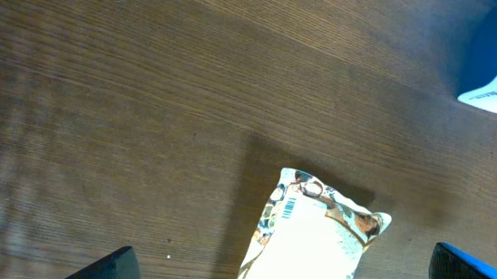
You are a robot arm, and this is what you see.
how far ahead along the gripper direction is the packet near (316, 230) 17.0 cm
do i go right to grab the packet near (316, 230)? Reply YES or NO. YES
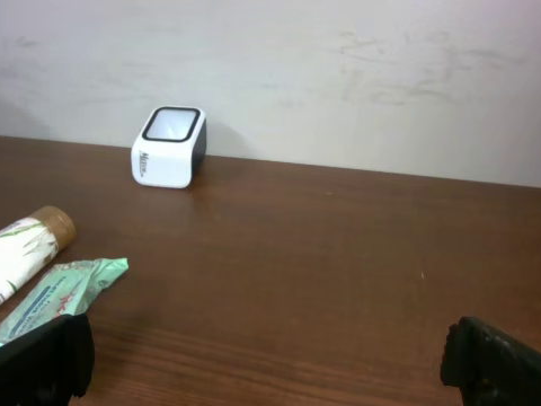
how far ahead along the gripper direction is the packet near (71, 283) 17.3 cm
do i go right to grab the packet near (71, 283)? Reply YES or NO. NO
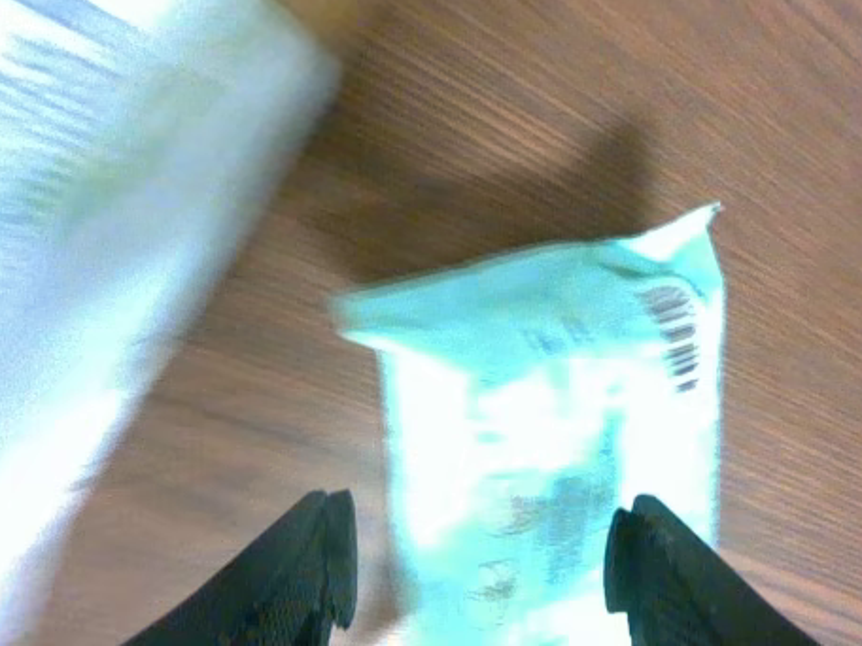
how far ahead along the gripper direction is the rice bag near (547, 346) 2.1 cm
do i go right to grab the rice bag near (547, 346)? Reply YES or NO. YES
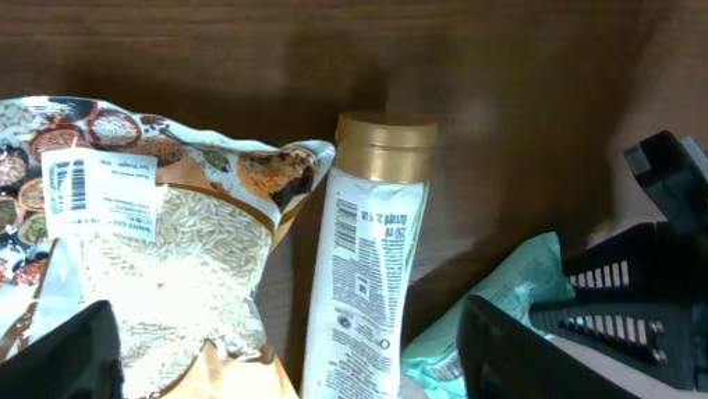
how far ahead along the gripper direction is the packet near (140, 208) 9.9 cm
do i go right to grab the white label near (99, 183)? Reply YES or NO. NO
